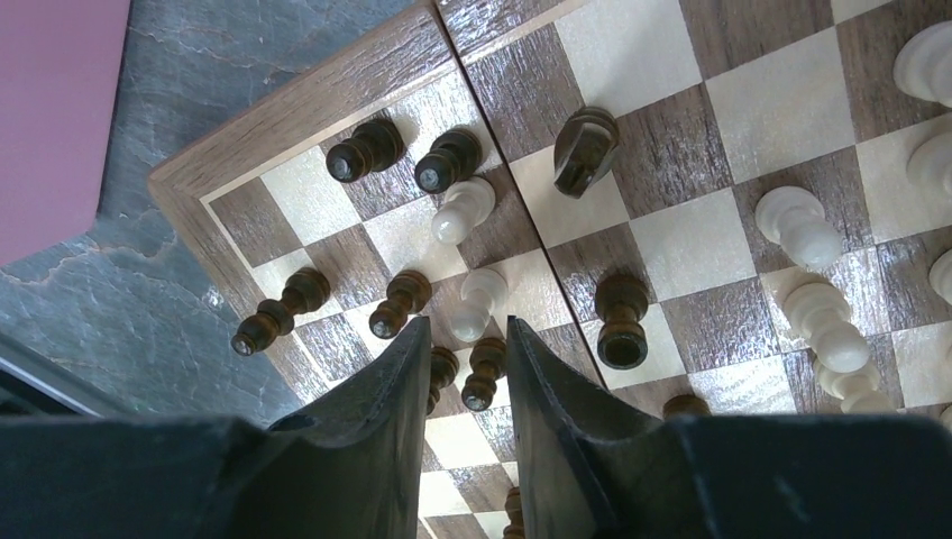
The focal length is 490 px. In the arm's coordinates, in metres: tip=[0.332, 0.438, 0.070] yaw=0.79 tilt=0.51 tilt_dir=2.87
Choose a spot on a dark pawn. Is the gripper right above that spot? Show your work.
Dark pawn: at (305, 292)
Going straight down, the gripper lands at: (472, 317)
Error right in the image ≈ -0.069 m
Error up in the image ≈ -0.006 m, ignoring height (the point only appears above the landing spot because of the viewpoint)
Image right, in the arm's axes = (cos(yaw), sin(yaw)) = (cos(0.79), sin(0.79)) = (0.704, 0.710)
Image up, in the arm's axes = (-sin(yaw), cos(yaw)) = (-0.710, 0.704)
Move = error right × image right + error up × image up = -0.069 × (0.704, 0.710) + (-0.006) × (-0.710, 0.704) = (-0.044, -0.053) m
New position = tip + move = (0.332, 0.438) + (-0.044, -0.053) = (0.288, 0.385) m
Length of the move = √((-0.044)² + (-0.053)²) = 0.069 m
Lined up (within 0.02 m)? 0.069 ≥ 0.02, so no
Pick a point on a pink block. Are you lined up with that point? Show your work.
Pink block: at (61, 36)
Going straight down, the gripper lands at: (472, 317)
Error right in the image ≈ -0.152 m
Error up in the image ≈ 0.083 m
Image right, in the arm's axes = (cos(yaw), sin(yaw)) = (cos(0.79), sin(0.79)) = (0.704, 0.710)
Image up, in the arm's axes = (-sin(yaw), cos(yaw)) = (-0.710, 0.704)
Move = error right × image right + error up × image up = -0.152 × (0.704, 0.710) + 0.083 × (-0.710, 0.704) = (-0.166, -0.049) m
New position = tip + move = (0.332, 0.438) + (-0.166, -0.049) = (0.166, 0.389) m
Length of the move = √((-0.166)² + (-0.049)²) = 0.173 m
Lined up (within 0.02 m)? 0.173 ≥ 0.02, so no
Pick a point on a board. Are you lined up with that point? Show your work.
Board: at (754, 101)
Going straight down, the gripper lands at: (472, 317)
Error right in the image ≈ 0.072 m
Error up in the image ≈ 0.065 m
Image right, in the arm's axes = (cos(yaw), sin(yaw)) = (cos(0.79), sin(0.79)) = (0.704, 0.710)
Image up, in the arm's axes = (-sin(yaw), cos(yaw)) = (-0.710, 0.704)
Move = error right × image right + error up × image up = 0.072 × (0.704, 0.710) + 0.065 × (-0.710, 0.704) = (0.005, 0.097) m
New position = tip + move = (0.332, 0.438) + (0.005, 0.097) = (0.337, 0.535) m
Length of the move = √(0.005² + 0.097²) = 0.097 m
Lined up (within 0.02 m)? 0.097 ≥ 0.02, so no
